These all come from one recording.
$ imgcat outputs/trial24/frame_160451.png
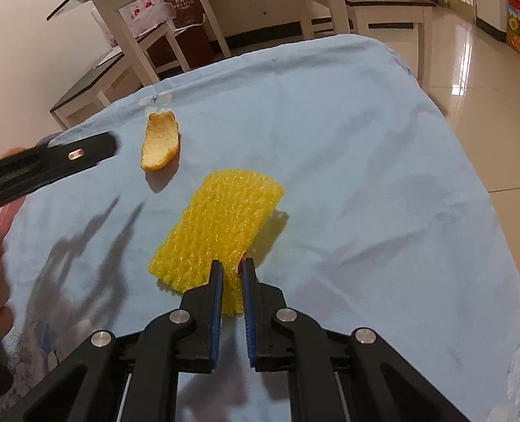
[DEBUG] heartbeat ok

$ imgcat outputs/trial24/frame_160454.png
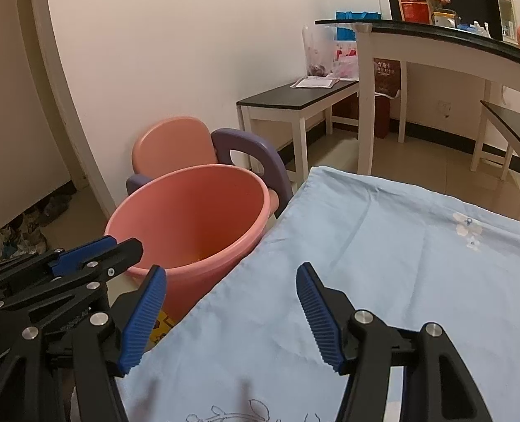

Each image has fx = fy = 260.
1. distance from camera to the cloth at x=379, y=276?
23.7 centimeters
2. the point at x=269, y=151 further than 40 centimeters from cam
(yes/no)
Yes
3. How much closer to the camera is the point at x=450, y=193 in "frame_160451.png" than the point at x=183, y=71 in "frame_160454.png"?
64.8 centimeters
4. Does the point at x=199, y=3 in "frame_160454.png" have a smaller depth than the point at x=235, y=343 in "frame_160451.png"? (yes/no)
No
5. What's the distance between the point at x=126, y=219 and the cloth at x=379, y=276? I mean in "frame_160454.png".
34.5 centimeters
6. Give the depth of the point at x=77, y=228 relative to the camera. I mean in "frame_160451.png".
19.7 centimeters
